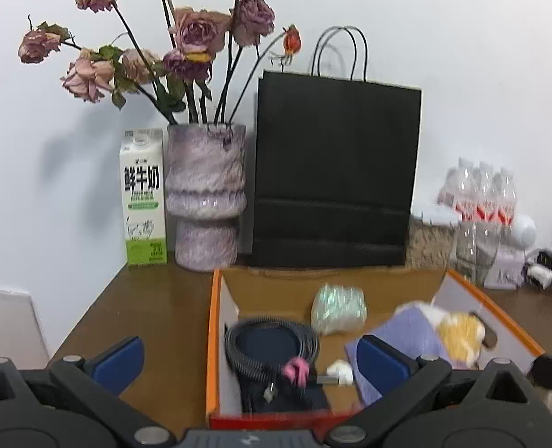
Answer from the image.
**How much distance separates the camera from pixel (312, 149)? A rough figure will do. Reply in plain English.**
Pixel (312, 149) appears at a camera distance of 50 cm.

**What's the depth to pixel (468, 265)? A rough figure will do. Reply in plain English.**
Measured from the camera, pixel (468, 265) is 54 cm away.

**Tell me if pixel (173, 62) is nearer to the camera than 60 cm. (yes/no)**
yes

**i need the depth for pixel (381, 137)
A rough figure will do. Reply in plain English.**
The distance between the lens and pixel (381, 137) is 49 cm.

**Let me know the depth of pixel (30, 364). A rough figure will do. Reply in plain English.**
Measured from the camera, pixel (30, 364) is 74 cm away.

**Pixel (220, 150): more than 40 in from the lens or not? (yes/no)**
no

